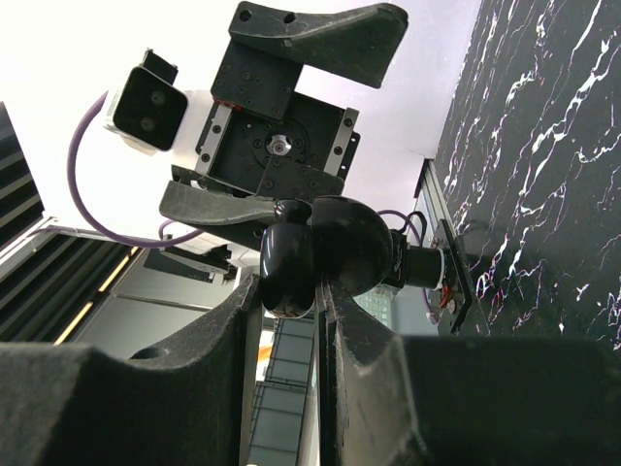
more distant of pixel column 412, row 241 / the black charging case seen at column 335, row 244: pixel column 412, row 241
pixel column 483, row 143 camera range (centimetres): 50.5
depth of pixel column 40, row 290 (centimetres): 251.1
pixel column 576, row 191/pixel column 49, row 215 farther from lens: pixel column 49, row 215
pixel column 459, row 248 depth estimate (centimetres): 54.3
